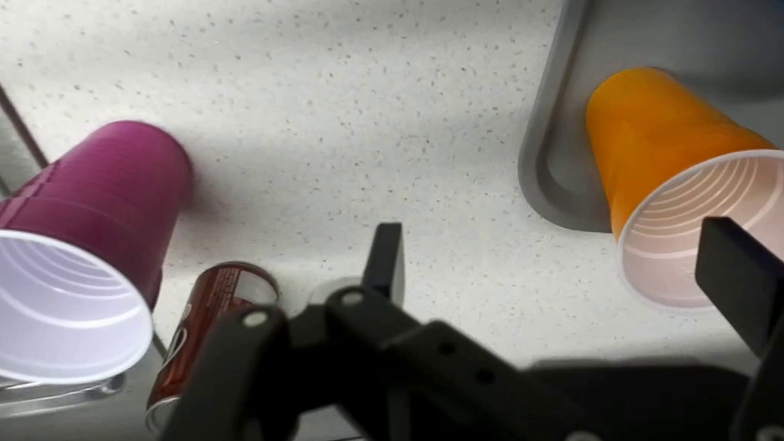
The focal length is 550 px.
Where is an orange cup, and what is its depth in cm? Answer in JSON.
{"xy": [692, 168], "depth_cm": 21.7}
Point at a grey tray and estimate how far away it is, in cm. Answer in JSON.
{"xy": [671, 7], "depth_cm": 29.8}
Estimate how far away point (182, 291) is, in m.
0.390
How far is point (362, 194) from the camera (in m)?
0.355
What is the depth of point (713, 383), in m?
0.088
